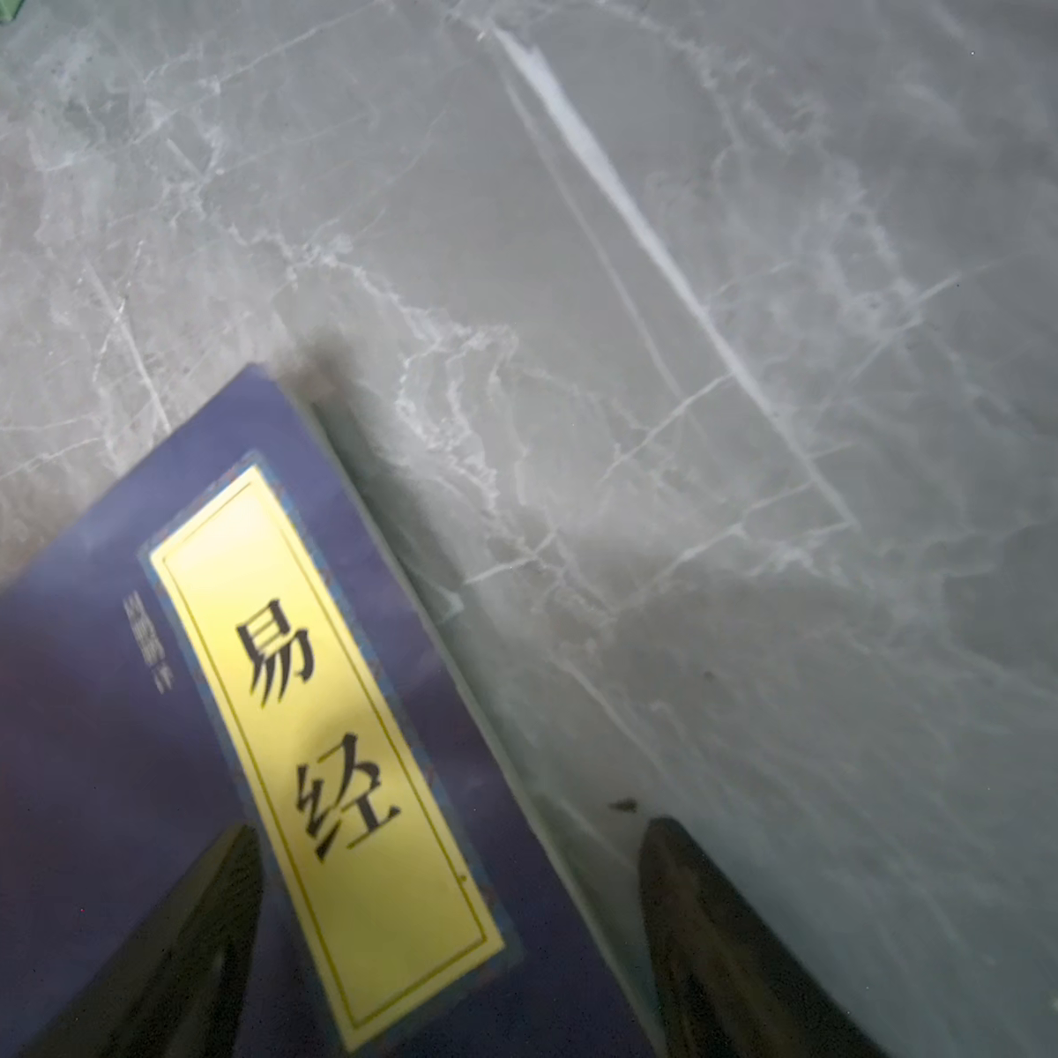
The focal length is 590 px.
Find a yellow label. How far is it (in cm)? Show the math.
Location: (388, 901)
Edges: (197, 513), (427, 999)
Apparent span = √((427 − 197)² + (999 − 513)²) = 538 px
Physical span ≈ 9.8 cm
Distance = focal length × physical span ÷ apparent span = 590 × 9.8 ÷ 538 = 10.7 cm
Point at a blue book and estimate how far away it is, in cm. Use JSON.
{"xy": [205, 674], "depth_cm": 12.3}
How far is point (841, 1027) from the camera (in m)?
0.06
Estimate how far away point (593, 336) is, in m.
0.12
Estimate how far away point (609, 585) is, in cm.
10.9
